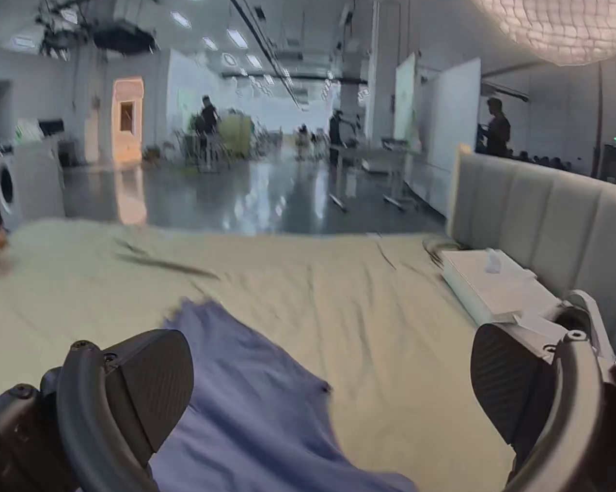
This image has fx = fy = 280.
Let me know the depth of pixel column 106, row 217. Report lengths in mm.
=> 2629mm.
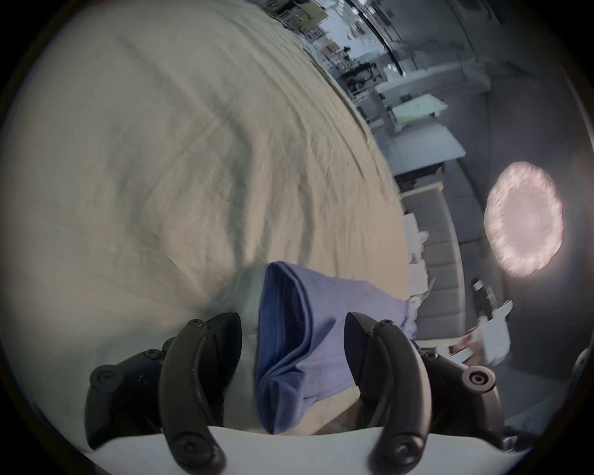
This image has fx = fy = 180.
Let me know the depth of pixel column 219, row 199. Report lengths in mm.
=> 108mm.
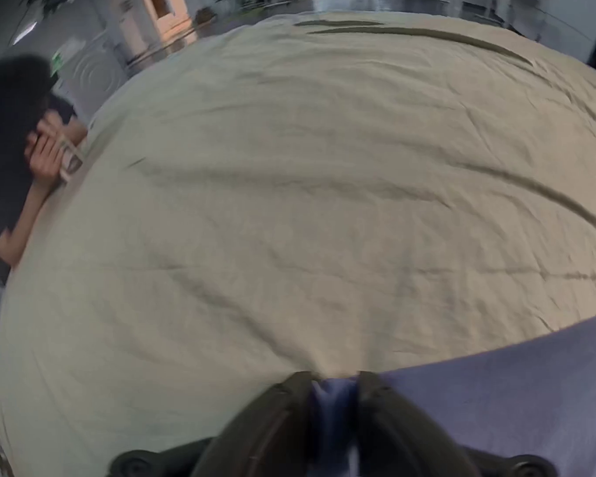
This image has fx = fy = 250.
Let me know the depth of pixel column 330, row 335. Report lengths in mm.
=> 108mm.
